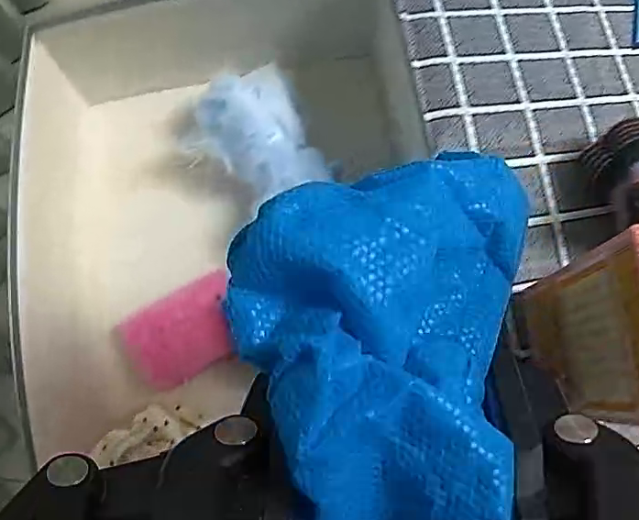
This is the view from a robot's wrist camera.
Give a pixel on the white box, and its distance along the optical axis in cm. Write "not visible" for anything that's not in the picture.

(49, 69), 28.9 centimeters

